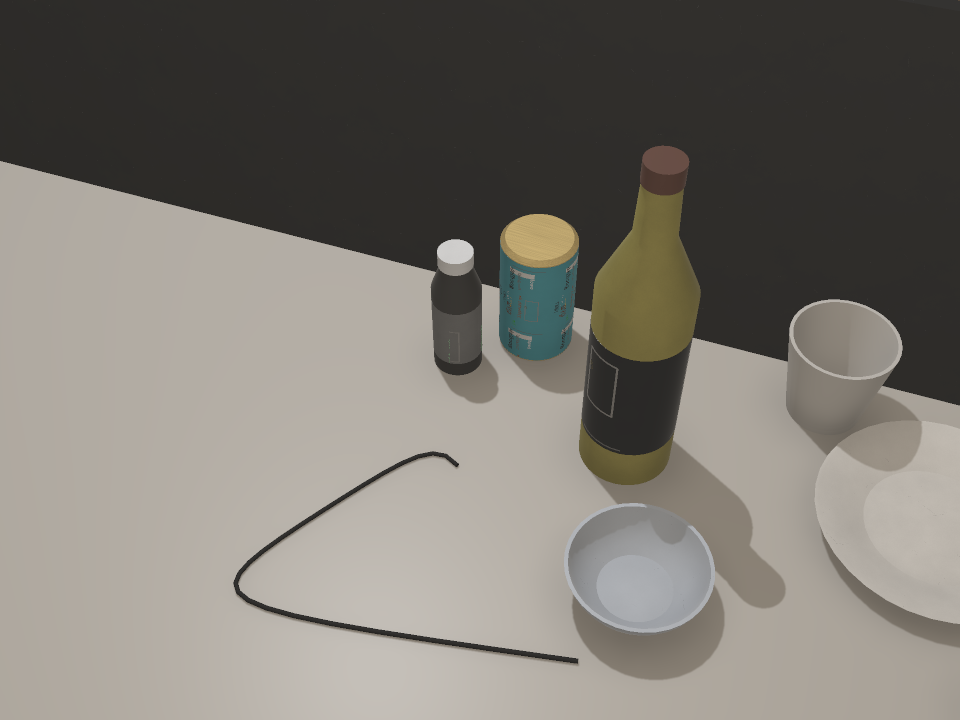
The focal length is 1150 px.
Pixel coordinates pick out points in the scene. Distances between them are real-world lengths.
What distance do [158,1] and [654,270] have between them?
37.50 inches

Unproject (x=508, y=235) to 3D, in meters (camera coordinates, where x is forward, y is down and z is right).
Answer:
(0.956, -0.104, 0.024)

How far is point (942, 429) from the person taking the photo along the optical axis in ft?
3.109

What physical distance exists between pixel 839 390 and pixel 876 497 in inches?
3.64

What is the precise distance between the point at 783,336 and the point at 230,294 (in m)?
0.751

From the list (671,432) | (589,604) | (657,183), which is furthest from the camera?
(671,432)

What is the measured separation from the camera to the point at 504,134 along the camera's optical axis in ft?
4.651

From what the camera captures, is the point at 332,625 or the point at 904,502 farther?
the point at 904,502

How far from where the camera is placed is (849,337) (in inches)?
38.19

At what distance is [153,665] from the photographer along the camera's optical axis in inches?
32.60

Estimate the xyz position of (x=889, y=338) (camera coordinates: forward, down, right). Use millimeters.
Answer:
(936, -18, 334)

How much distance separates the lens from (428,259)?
1626mm

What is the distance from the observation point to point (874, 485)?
36.51 inches

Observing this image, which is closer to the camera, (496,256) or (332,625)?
(332,625)

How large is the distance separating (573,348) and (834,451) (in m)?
0.244

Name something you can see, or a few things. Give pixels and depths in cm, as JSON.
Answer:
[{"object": "cup", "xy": [839, 351], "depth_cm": 98.2}, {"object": "bottle", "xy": [641, 333], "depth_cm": 80.2}]

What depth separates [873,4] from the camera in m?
1.137

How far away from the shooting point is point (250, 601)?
0.859 metres
